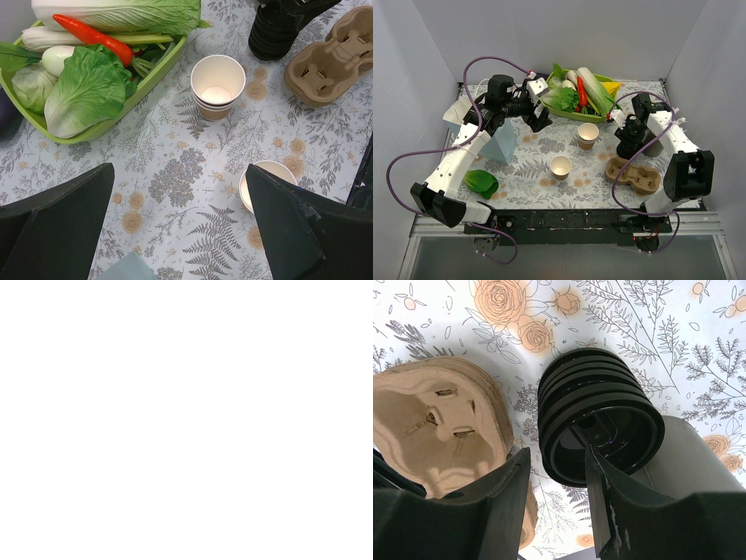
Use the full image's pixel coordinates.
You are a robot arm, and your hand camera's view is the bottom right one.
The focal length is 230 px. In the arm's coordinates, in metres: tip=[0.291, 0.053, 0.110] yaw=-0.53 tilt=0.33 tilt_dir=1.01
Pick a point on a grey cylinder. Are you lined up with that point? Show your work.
Grey cylinder: at (691, 461)
Where the gripper would land: (557, 452)
Error right in the image: about 0.115 m
Error up in the image: about -0.036 m
Image right, in the arm's axes = (cos(yaw), sin(yaw)) = (cos(-0.53), sin(-0.53)) = (0.863, -0.506)
Image up, in the arm's axes = (-sin(yaw), cos(yaw)) = (0.506, 0.863)
Move = error right * image right + error up * image up = 0.115 * (0.863, -0.506) + (-0.036) * (0.506, 0.863) = (0.081, -0.089) m
New position = tip + move = (0.291, 0.053) + (0.081, -0.089) = (0.372, -0.036) m
Length of the move = sqrt(0.081^2 + (-0.089)^2) = 0.120 m
Lined up (within 0.02 m)? 0.120 >= 0.02, so no
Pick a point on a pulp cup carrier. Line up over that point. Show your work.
Pulp cup carrier: at (437, 420)
Where the gripper would land: (557, 452)
Error right in the image: about -0.115 m
Error up in the image: about -0.016 m (as if seen from straight overhead; perspective puts the point's pixel above the landing spot)
Image right, in the arm's axes = (cos(yaw), sin(yaw)) = (cos(-0.53), sin(-0.53)) = (0.863, -0.506)
Image up, in the arm's axes = (-sin(yaw), cos(yaw)) = (0.506, 0.863)
Move = error right * image right + error up * image up = -0.115 * (0.863, -0.506) + (-0.016) * (0.506, 0.863) = (-0.107, 0.044) m
New position = tip + move = (0.291, 0.053) + (-0.107, 0.044) = (0.184, 0.097) m
Length of the move = sqrt((-0.107)^2 + 0.044^2) = 0.116 m
Already lined up (within 0.02 m)? 0.116 >= 0.02, so no
